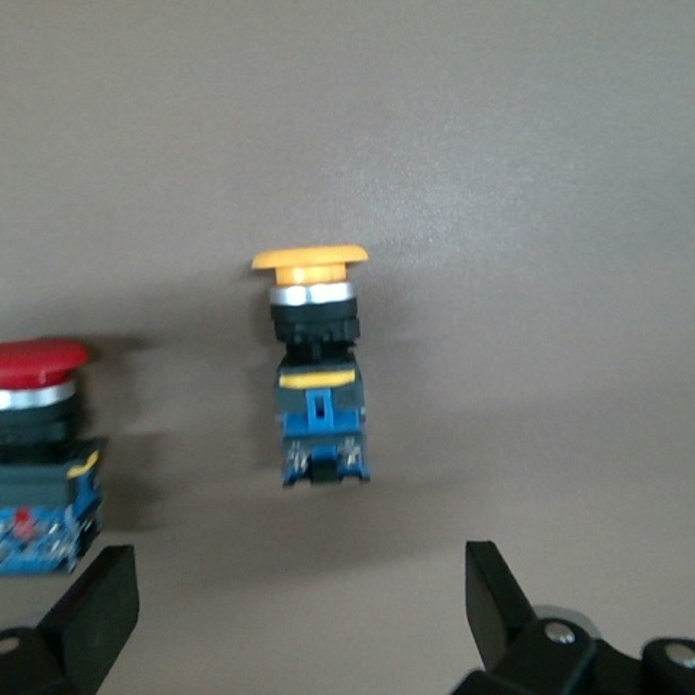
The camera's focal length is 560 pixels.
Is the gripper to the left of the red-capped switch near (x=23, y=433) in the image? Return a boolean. False
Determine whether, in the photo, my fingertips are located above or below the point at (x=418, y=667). Above.
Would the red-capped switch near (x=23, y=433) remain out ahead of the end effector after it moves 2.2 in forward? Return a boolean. False
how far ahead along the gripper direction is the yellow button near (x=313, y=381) 0.023 m.
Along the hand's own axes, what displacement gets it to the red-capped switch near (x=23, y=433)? Left by 0.095 m, up by 0.029 m and forward by 0.028 m.
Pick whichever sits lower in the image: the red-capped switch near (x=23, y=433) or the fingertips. The fingertips.
